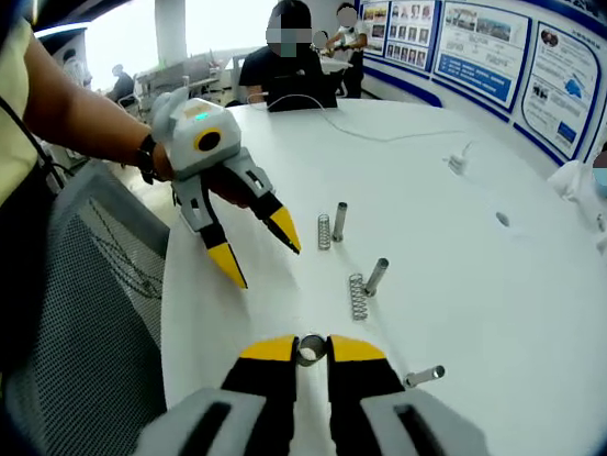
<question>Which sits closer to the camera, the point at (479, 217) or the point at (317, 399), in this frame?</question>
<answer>the point at (317, 399)</answer>
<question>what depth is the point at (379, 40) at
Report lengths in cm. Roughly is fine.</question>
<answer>276 cm</answer>
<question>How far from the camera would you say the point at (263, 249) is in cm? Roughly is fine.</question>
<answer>29 cm</answer>
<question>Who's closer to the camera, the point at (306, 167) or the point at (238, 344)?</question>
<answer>the point at (238, 344)</answer>
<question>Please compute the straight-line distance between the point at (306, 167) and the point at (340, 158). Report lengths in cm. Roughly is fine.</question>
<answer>8 cm</answer>
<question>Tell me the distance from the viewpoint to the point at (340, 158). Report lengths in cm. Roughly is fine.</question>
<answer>45 cm</answer>
